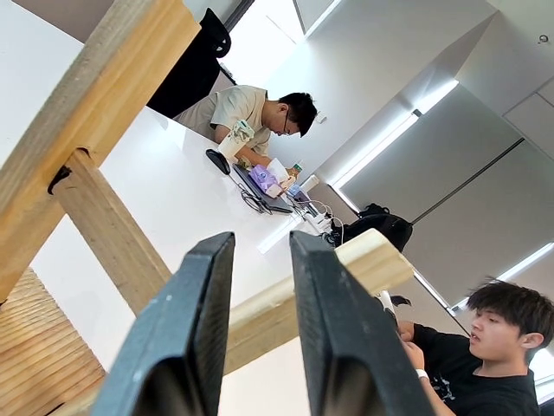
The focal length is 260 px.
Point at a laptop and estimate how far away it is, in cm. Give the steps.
Location: (275, 204)
Edge pixels: (235, 171), (286, 213)
Size in the image = √((286 − 235)² + (213 − 171)²) = 66 px
Actual size ≈ 28.1 cm
Distance = focal length × actual size ÷ size in the image = 260 × 28.1 ÷ 66 = 110.7 cm
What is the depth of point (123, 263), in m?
0.126
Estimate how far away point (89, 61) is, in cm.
11.8
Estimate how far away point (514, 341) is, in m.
0.744
